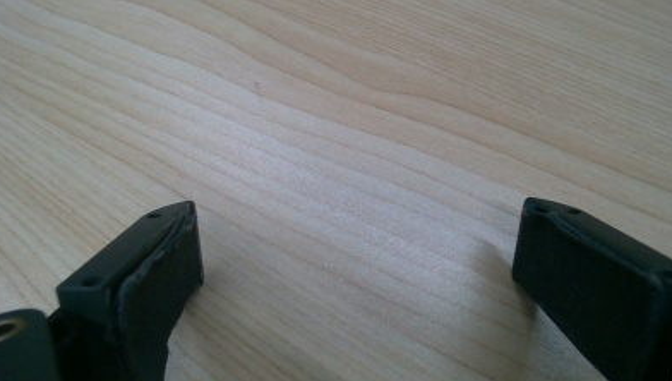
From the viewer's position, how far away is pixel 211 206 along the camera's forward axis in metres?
0.114

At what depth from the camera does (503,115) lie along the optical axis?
133mm

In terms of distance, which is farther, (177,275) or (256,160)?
(256,160)

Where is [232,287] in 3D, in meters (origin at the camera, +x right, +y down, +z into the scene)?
(-0.029, 0.027, 0.104)

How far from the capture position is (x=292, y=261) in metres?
0.107

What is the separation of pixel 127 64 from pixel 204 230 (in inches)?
3.06

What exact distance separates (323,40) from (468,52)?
0.058m

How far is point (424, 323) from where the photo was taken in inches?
3.97

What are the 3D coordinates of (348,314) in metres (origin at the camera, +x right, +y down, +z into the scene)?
(0.003, 0.034, 0.101)

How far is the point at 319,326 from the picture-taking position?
100mm

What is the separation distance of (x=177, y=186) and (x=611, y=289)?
0.112 metres

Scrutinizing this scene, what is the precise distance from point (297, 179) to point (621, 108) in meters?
0.120

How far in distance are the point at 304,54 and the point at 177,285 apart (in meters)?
0.102

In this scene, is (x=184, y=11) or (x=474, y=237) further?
(x=184, y=11)

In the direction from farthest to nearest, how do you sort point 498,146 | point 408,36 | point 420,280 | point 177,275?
1. point 408,36
2. point 498,146
3. point 420,280
4. point 177,275

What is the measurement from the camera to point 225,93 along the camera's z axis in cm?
13.4

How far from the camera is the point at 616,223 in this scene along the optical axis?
4.58 inches

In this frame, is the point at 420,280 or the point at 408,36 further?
the point at 408,36

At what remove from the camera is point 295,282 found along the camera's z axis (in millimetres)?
105

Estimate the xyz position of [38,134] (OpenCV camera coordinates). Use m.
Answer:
(-0.102, -0.019, 0.124)

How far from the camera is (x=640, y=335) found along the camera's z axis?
0.197 feet

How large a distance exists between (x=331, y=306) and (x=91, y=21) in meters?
0.149

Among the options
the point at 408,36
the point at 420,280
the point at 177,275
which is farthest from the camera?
the point at 408,36
